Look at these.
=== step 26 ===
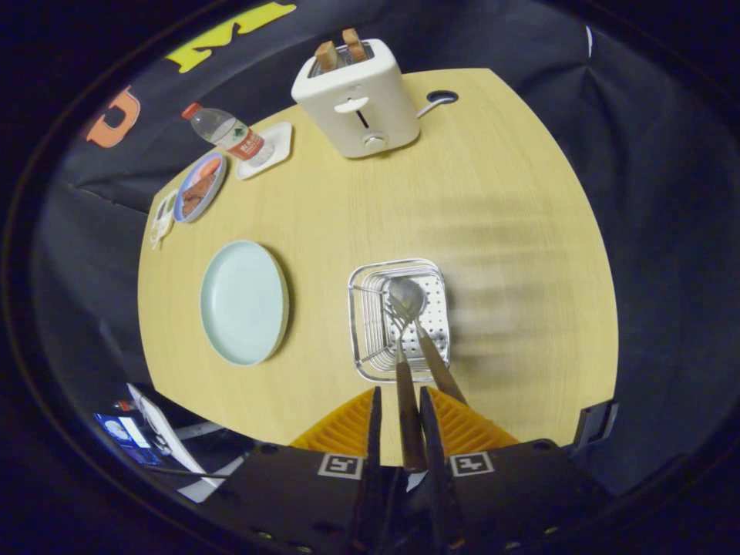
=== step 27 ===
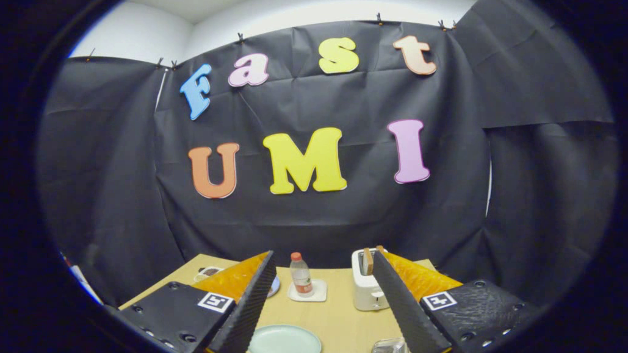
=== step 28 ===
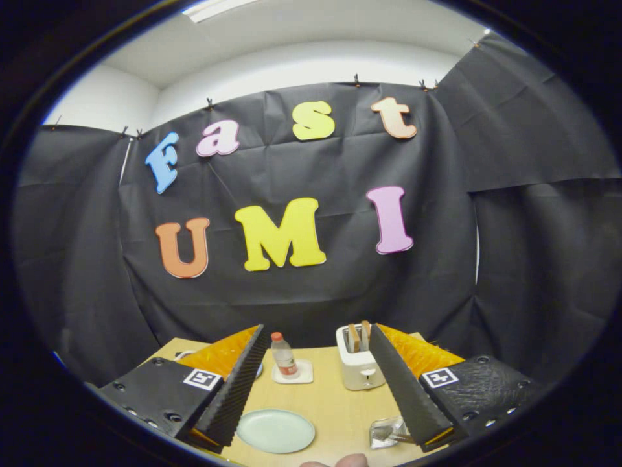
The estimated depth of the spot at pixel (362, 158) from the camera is 81.7 cm.
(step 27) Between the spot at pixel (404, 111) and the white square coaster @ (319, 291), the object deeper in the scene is the spot at pixel (404, 111).
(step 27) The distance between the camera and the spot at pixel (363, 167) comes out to 80.3 cm.
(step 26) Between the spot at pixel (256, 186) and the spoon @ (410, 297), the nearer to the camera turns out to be the spoon @ (410, 297).
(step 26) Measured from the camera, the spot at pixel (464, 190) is 28.1 cm away.
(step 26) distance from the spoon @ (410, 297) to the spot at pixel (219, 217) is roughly 42.0 cm
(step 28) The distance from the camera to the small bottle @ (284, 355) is 49.2 cm.
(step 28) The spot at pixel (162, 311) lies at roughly 82.3 cm from the camera.
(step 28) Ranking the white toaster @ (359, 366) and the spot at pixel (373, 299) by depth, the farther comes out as the spot at pixel (373, 299).
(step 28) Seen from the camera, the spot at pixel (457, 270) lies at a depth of 74.5 cm.
